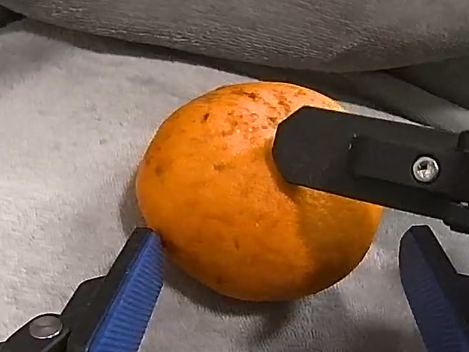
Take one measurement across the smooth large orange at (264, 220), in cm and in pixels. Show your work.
Physical size: about 6.2 cm
Edges: (212, 91), (296, 297)
Apparent size = sqrt((296 - 212)^2 + (297 - 91)^2) = 222 px
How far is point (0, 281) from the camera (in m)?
0.107
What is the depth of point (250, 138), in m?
0.116
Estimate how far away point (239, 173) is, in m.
0.112
